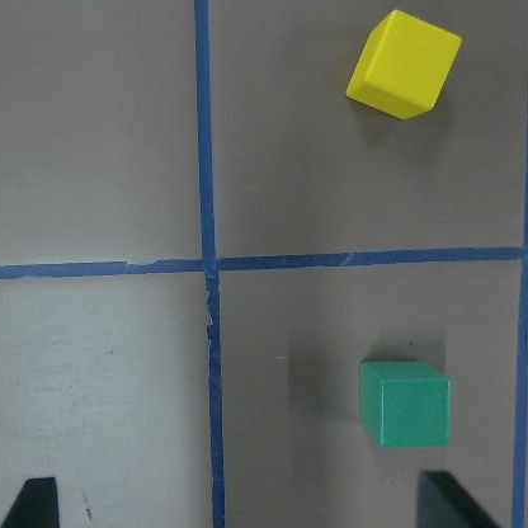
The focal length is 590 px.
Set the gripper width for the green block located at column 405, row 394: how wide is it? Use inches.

I'd estimate 2.5 inches.

